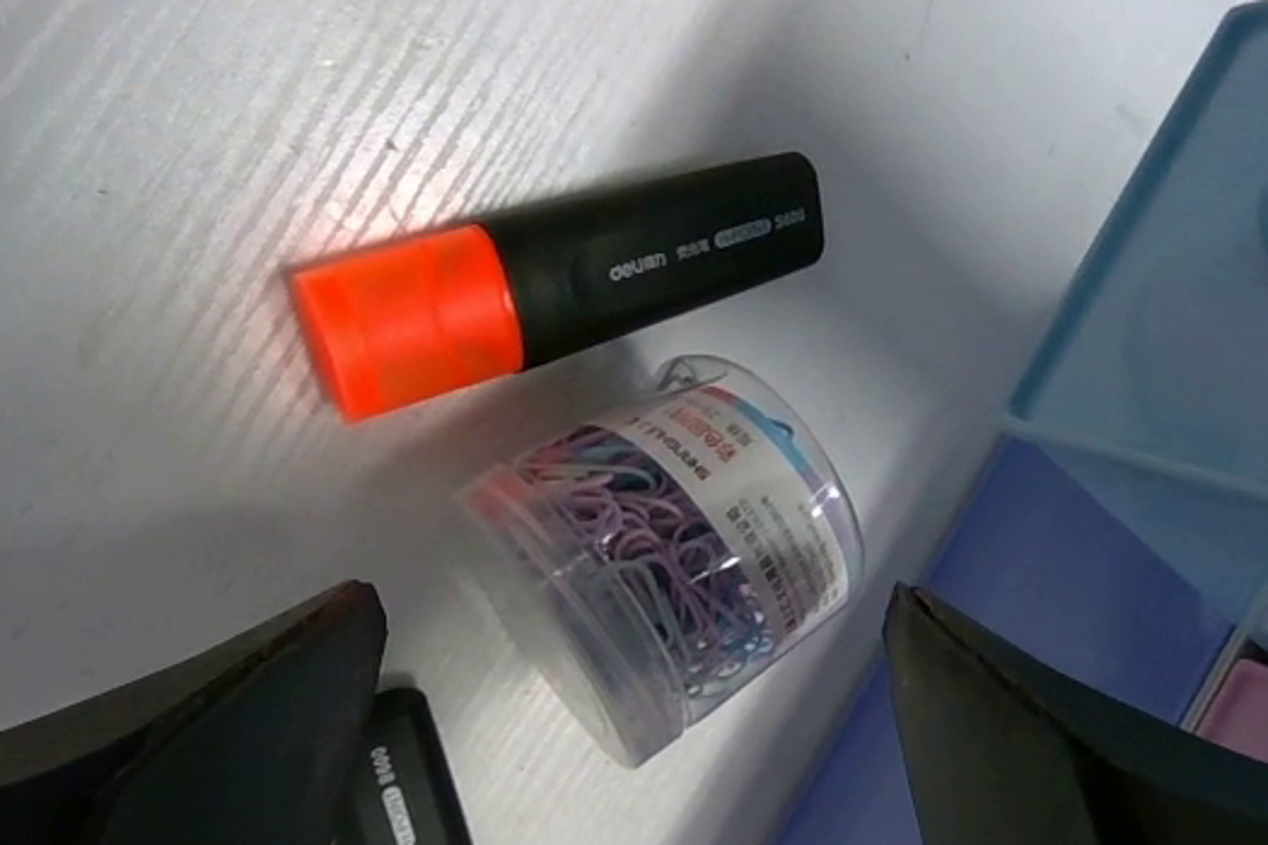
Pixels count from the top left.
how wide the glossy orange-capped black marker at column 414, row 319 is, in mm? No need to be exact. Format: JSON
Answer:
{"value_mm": 26}
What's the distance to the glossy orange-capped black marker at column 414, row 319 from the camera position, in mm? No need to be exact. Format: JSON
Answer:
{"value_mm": 156}
